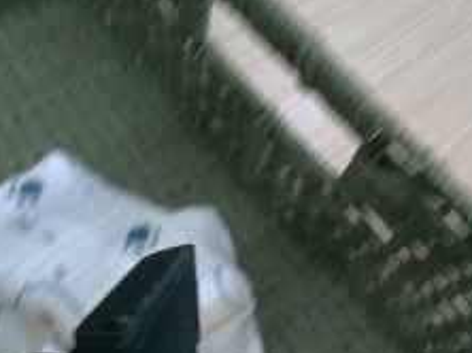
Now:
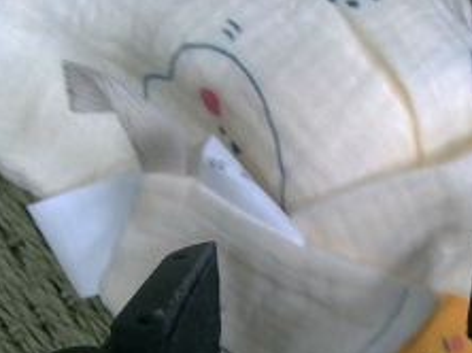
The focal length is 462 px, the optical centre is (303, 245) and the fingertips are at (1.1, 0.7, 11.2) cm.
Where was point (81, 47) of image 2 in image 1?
out of view
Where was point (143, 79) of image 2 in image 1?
out of view
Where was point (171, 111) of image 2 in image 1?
[16, 331]
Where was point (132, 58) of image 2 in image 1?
out of view
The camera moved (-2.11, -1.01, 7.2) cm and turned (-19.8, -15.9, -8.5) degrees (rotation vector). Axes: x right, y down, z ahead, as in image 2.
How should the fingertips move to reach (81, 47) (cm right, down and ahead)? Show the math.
In image 1: out of view, so can't triangulate
Depth ~ 14.5 cm
Right of the camera = (x - centre x) * depth / focal length = (81 - 303) * 14.5 / 462 = -7.0 cm
Down from the camera = (y - centre y) * depth / focal length = (47 - 245) * 14.5 / 462 = -6.2 cm
From the fingertips = (right, down, depth) - fingertips = (-7.0, -6.2, 14.5) - (1.1, 0.7, 11.2) = (-8.1, -6.9, 3.3) cm
Between the fingers? no
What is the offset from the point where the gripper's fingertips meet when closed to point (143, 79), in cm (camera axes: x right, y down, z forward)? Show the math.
In image 1: out of view, so can't triangulate
Depth ~ 14.4 cm
Right of the camera = (x - centre x) * depth / focal length = (143 - 303) * 14.4 / 462 = -5.0 cm
Down from the camera = (y - centre y) * depth / focal length = (79 - 245) * 14.4 / 462 = -5.2 cm
From the fingertips = (right, down, depth) - fingertips = (-5.0, -5.2, 14.4) - (1.1, 0.7, 11.2) = (-6.1, -5.9, 3.2) cm
Between the fingers? no
